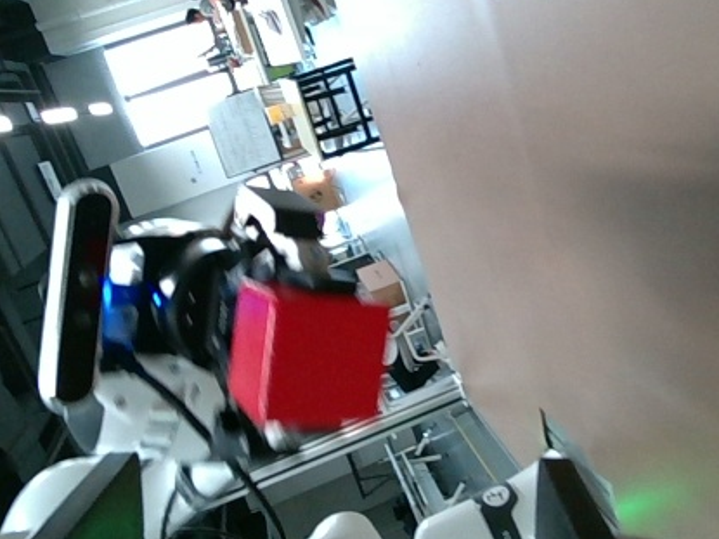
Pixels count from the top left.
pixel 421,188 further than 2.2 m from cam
no
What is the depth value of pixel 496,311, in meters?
1.012 m
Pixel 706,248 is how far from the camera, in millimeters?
441 mm
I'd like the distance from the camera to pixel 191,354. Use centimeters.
34.5 cm
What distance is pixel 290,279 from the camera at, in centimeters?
28.1 cm
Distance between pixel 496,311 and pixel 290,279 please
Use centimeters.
77.0 cm
